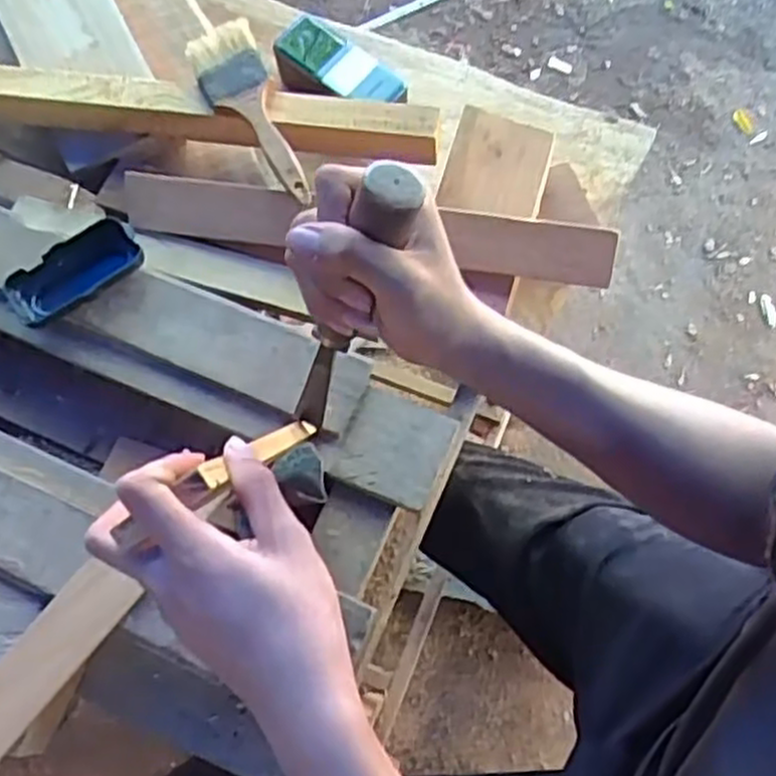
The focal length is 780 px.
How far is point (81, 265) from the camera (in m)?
0.642
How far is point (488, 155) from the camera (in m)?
0.665
